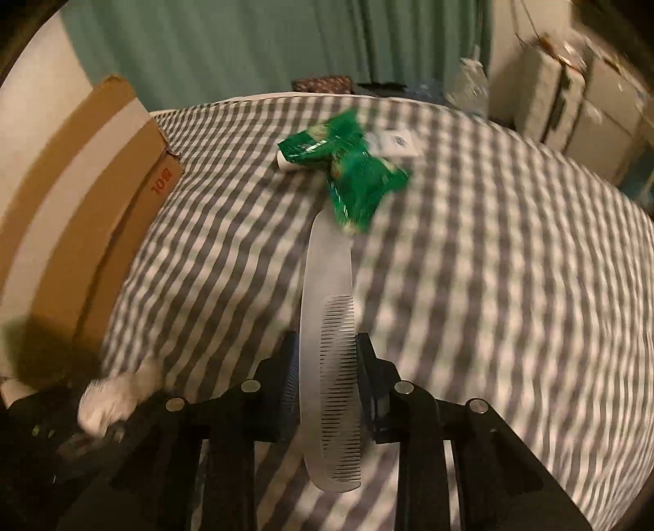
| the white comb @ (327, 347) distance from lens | 11.8 centimeters |
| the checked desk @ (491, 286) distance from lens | 11.8 centimeters |
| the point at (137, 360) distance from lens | 14.2 centimeters |
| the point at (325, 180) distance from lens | 17.8 centimeters |
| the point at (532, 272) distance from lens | 11.6 centimeters |
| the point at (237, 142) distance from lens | 22.9 centimeters |
